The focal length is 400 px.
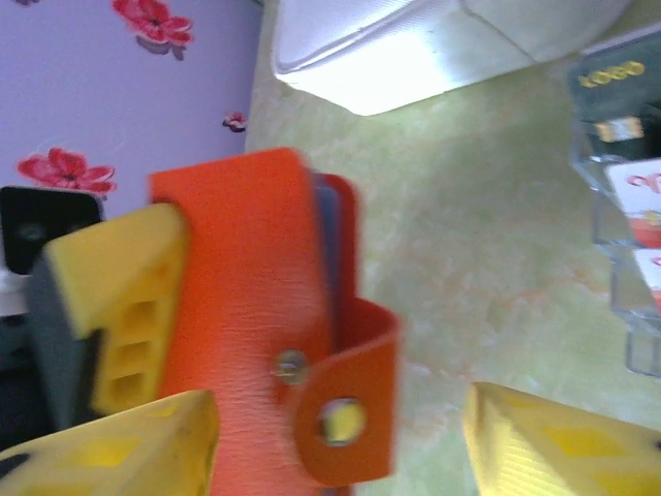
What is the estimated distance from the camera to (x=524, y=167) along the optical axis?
0.254 metres

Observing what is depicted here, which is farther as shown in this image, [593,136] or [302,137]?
[302,137]

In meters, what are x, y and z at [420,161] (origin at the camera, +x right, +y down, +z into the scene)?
(0.071, -0.071, 0.326)

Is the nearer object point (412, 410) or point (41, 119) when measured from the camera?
point (412, 410)

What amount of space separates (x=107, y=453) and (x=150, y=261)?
0.050 metres

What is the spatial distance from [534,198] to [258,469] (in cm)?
22.1

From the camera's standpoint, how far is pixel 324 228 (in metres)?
0.092

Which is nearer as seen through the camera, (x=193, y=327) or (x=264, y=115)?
(x=193, y=327)

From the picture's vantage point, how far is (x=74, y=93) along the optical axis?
22.61 inches

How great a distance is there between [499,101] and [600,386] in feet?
0.613

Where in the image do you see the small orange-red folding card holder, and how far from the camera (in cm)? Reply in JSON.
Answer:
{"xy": [243, 300], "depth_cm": 10.4}

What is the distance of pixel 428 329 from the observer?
30.0 cm

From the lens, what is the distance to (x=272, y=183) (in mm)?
91

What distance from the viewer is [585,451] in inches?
2.81

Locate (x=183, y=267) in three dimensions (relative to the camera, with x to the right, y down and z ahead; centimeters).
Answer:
(-4.3, 0.5, 11.6)

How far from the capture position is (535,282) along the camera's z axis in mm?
239

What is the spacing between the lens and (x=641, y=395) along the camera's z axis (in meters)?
0.191

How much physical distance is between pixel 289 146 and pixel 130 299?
0.428 metres
